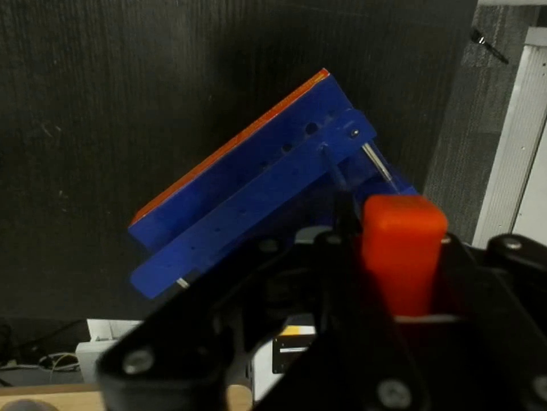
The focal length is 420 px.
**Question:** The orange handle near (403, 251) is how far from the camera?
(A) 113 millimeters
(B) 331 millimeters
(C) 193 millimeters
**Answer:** (A)

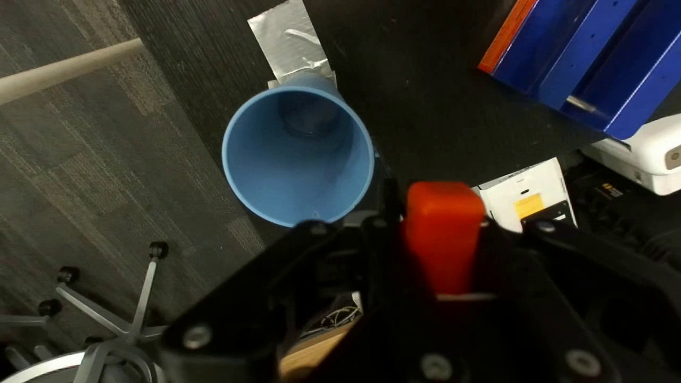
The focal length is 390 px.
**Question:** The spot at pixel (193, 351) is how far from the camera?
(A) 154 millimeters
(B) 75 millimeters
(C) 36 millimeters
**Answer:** (B)

